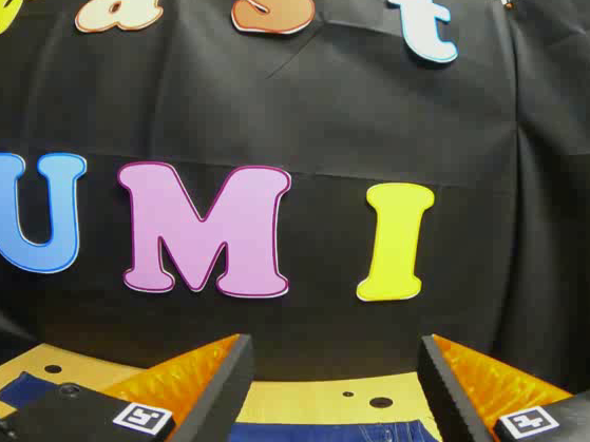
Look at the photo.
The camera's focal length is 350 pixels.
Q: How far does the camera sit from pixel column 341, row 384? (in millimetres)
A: approx. 789 millimetres
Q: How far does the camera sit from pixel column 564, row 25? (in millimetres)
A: approx. 714 millimetres
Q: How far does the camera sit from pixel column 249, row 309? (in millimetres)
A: approx. 827 millimetres
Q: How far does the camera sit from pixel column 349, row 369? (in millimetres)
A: approx. 914 millimetres
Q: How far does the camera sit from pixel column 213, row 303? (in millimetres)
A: approx. 806 millimetres
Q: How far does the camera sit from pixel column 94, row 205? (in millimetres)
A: approx. 708 millimetres
